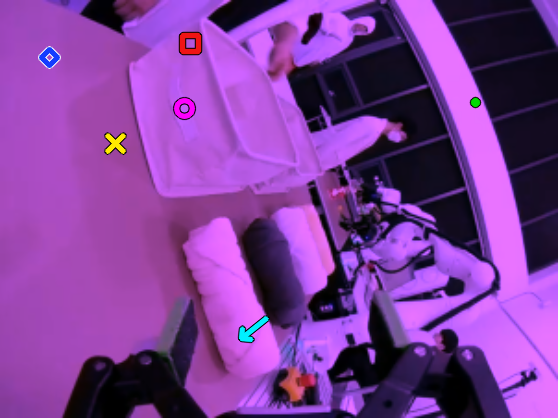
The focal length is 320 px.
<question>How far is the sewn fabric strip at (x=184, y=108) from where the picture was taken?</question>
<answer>373 millimetres</answer>
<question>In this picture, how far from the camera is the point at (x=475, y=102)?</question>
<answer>3630 millimetres</answer>
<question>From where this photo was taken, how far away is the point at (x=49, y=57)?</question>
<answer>258 millimetres</answer>
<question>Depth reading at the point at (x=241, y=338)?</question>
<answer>379 millimetres</answer>
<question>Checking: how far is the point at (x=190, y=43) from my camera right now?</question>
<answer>368 millimetres</answer>
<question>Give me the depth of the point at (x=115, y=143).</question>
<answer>343 millimetres</answer>
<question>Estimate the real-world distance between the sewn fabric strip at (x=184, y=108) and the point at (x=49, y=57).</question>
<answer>187 millimetres</answer>
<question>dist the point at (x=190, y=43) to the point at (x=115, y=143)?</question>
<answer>166 millimetres</answer>
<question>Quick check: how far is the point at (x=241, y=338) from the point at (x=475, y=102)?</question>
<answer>4636 millimetres</answer>
